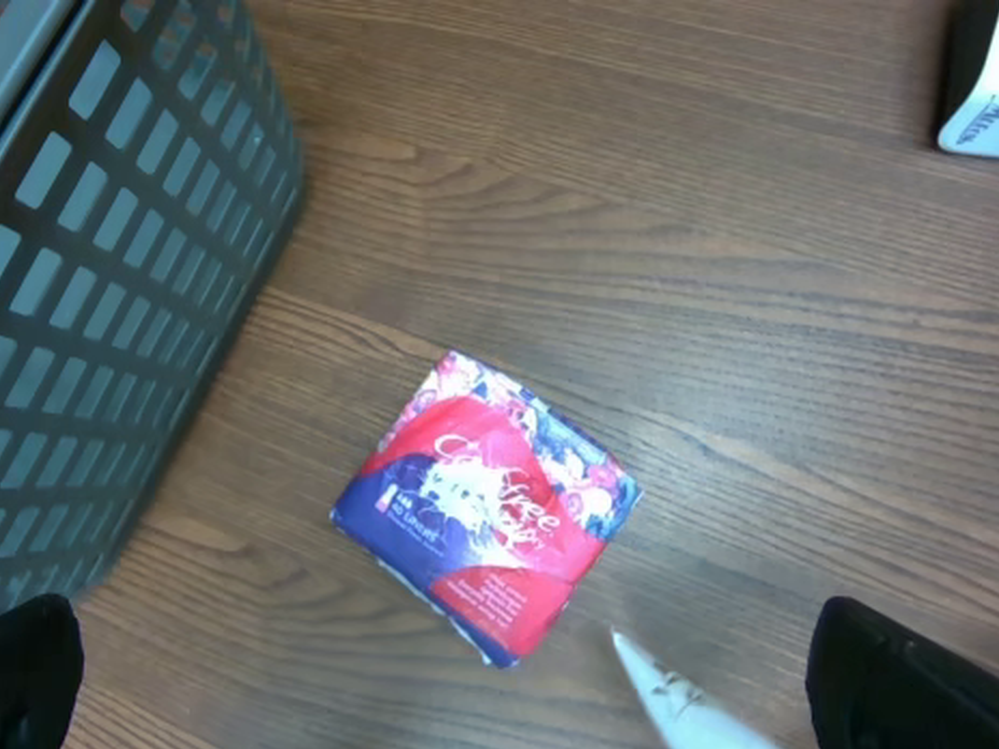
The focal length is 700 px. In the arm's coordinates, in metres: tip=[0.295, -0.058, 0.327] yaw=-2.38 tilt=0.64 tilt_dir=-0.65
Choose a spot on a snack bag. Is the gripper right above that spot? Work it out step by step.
Snack bag: pixel (485, 504)
Going straight down, the gripper lands at: (490, 544)
Gap right in the image ~ -0.003 m
Gap up in the image ~ 0.020 m
Image right, in the arm's axes = (cos(yaw), sin(yaw)) = (cos(-2.38), sin(-2.38)) = (-0.724, -0.690)
Image up, in the arm's axes = (-sin(yaw), cos(yaw)) = (0.690, -0.724)
Move = gap right * image right + gap up * image up = -0.003 * (-0.724, -0.690) + 0.020 * (0.690, -0.724) = (0.016, -0.012) m
Goal = tip + move = (0.295, -0.058) + (0.016, -0.012) = (0.311, -0.070) m
Distance to move = sqrt(0.016**2 + (-0.012)**2) = 0.02000 m
Lined up (within 0.02 m)? 0.02000 >= 0.02, so no
